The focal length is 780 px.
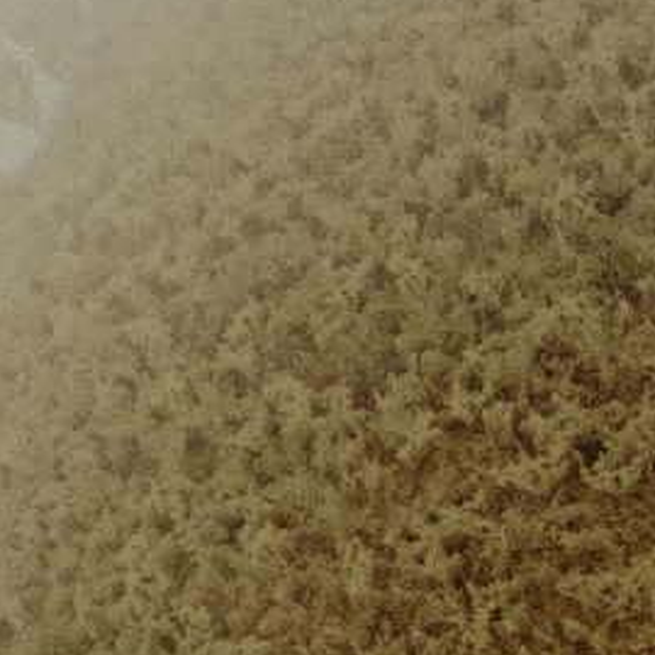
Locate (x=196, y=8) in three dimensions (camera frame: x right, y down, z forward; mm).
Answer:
(-2847, -6843, 16224)

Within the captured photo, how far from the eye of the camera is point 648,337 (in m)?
8.23

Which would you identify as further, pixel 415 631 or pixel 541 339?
pixel 541 339

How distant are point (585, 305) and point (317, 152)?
4.80 metres

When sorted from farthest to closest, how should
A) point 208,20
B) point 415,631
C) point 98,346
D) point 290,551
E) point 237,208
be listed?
1. point 208,20
2. point 237,208
3. point 98,346
4. point 290,551
5. point 415,631

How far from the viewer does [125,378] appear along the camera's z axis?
10.5 m

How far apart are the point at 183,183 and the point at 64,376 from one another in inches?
155

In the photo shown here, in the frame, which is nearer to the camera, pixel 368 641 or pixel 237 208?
pixel 368 641

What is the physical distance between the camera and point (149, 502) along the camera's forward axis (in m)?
8.45

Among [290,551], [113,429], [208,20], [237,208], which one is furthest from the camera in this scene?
[208,20]

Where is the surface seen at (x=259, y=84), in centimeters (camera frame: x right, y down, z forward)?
(-119, -406, 1288)

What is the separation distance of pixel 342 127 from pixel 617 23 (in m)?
3.64

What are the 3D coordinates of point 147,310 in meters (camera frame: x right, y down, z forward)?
(-2.60, -0.24, 10.84)

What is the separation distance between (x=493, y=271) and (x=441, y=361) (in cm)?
112

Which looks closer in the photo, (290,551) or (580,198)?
(290,551)

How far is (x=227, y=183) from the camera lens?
473 inches

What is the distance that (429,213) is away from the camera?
1029 centimetres

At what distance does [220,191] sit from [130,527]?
18.2 feet

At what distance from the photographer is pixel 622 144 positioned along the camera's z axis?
10053 mm

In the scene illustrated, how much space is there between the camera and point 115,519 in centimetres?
875

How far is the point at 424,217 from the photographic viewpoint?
1043 cm

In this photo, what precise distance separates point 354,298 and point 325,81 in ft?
13.7

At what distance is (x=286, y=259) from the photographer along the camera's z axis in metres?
10.7
